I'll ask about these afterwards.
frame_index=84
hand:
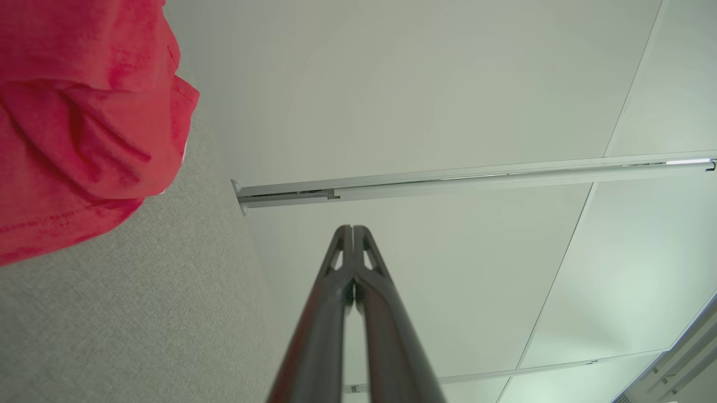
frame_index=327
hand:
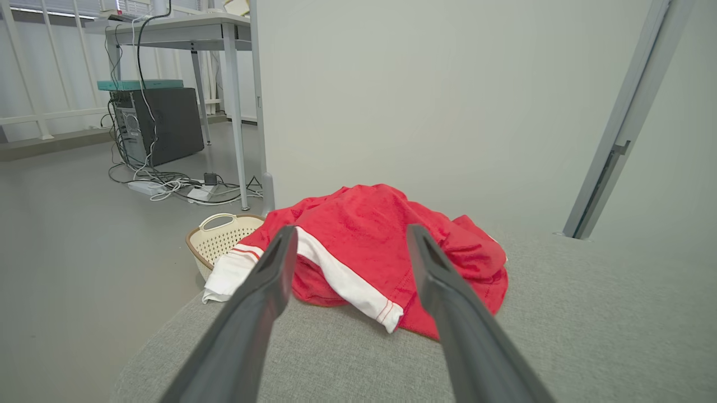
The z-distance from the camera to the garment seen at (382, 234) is 31 cm.
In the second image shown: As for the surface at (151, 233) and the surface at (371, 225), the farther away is the surface at (151, 233).
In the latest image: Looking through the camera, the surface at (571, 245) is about 42 cm away.
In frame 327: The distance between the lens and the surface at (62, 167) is 181 cm.
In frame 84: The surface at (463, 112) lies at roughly 65 cm from the camera.
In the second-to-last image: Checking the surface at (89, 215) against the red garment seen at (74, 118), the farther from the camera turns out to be the surface at (89, 215).
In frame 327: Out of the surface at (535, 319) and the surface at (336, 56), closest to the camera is the surface at (535, 319).
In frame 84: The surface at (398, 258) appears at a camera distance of 88 cm.
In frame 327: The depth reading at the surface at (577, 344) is 24 cm.
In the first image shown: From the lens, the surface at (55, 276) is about 13 cm away.
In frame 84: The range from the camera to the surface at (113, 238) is 17 cm.
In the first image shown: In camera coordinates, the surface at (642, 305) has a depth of 107 cm.
